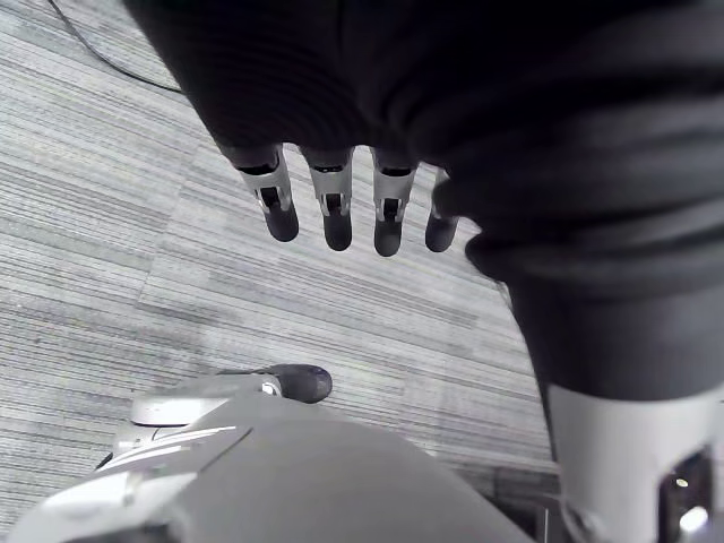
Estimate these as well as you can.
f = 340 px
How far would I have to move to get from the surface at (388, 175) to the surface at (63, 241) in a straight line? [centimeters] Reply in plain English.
55.6 centimetres or so.
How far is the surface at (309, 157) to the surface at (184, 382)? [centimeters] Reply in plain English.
They're about 48.3 centimetres apart.
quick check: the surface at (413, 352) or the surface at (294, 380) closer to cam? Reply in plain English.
The surface at (294, 380), it seems.
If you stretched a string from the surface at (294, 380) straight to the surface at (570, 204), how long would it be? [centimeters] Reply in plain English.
Just about 51.6 centimetres.
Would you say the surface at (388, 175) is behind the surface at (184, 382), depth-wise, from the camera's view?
no
